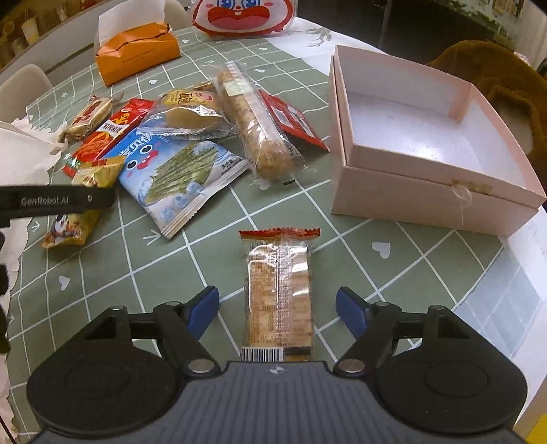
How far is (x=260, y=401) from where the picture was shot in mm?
44

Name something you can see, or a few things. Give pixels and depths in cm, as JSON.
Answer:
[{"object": "green checked tablecloth", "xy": [102, 273], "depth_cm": 17.1}, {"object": "cracker pack", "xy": [279, 293], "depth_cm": 12.7}, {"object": "pink box", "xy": [434, 191], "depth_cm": 15.4}]

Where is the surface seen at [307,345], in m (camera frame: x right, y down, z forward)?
(0.015, 0.056, 0.116)

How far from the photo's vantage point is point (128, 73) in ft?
1.132

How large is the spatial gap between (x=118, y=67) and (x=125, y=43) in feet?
0.159

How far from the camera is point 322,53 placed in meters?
0.359

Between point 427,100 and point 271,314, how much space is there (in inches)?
13.16

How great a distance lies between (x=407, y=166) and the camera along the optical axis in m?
0.143

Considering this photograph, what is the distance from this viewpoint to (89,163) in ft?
0.642

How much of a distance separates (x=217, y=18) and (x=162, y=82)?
209 mm

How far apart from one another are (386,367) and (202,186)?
18.3 cm

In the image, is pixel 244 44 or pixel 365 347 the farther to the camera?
pixel 244 44

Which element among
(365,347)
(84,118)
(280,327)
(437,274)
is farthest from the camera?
(84,118)

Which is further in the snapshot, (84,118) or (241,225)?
(84,118)

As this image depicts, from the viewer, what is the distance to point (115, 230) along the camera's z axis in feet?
0.630

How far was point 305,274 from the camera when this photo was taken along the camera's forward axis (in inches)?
5.04

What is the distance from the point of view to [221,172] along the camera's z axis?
8.10 inches

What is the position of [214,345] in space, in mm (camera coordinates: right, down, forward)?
(-40, 74, 149)
